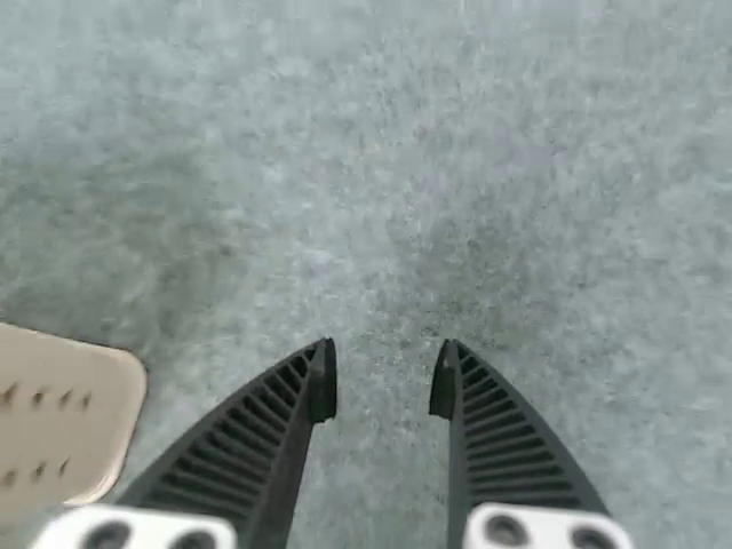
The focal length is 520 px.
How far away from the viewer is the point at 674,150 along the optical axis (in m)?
0.281

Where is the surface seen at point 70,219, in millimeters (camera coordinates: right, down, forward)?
(-153, -27, 274)

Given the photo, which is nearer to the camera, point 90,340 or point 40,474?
point 40,474

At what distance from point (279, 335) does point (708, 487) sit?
21.0 cm

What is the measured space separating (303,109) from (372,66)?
47 millimetres

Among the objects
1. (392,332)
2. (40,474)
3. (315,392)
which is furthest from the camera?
(392,332)

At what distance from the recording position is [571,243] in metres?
0.269

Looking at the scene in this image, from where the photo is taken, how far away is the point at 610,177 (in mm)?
278

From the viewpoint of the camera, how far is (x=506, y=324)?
0.848 feet

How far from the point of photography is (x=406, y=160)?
0.280 metres

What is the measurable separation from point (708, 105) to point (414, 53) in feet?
0.541

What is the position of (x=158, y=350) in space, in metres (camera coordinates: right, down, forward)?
(-0.100, 0.039, 0.256)

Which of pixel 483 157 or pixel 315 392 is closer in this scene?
pixel 315 392

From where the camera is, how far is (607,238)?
269 millimetres

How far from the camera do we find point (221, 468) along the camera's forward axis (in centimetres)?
9.0

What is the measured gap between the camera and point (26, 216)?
10.89 inches

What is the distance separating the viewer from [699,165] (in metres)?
0.278

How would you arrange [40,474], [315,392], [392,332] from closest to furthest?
1. [315,392]
2. [40,474]
3. [392,332]

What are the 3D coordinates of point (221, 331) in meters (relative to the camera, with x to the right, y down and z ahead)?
(-0.069, 0.030, 0.258)

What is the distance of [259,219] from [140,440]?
4.77 inches

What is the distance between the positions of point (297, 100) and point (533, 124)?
0.428 feet

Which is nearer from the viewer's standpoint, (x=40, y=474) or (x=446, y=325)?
(x=40, y=474)

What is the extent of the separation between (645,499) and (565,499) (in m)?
0.191
